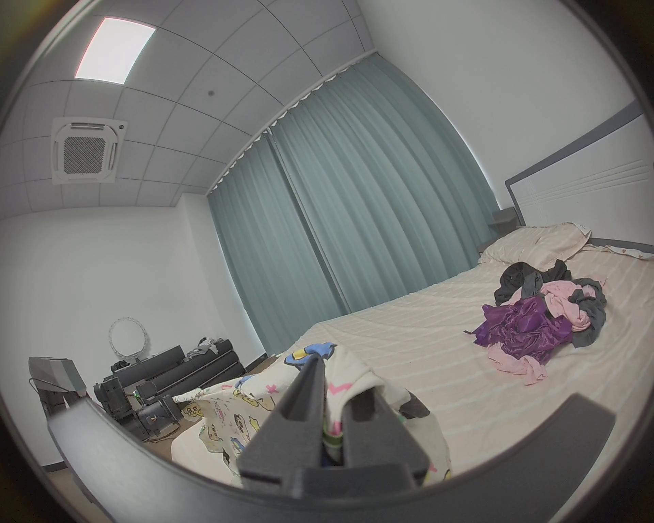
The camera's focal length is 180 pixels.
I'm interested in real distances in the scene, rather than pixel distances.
Could you work out the distance between the point at column 212, row 166 and the point at column 236, row 161? Approximately 0.38 m
Compute the depth of the point at column 261, row 304 in camera coordinates. Approximately 2.33 m
For the point at column 482, row 191 and the point at column 236, row 161, which is farther from the camera? The point at column 236, row 161
If you stretched a string from the point at column 261, row 304 straight to the point at column 410, row 306, how long would it be? Approximately 1.95 m
